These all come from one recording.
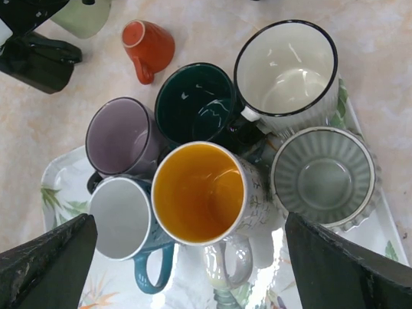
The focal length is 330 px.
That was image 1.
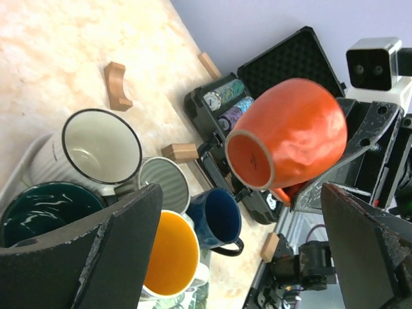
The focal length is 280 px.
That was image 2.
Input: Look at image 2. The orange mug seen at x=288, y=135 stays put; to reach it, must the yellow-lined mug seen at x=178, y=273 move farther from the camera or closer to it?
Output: closer
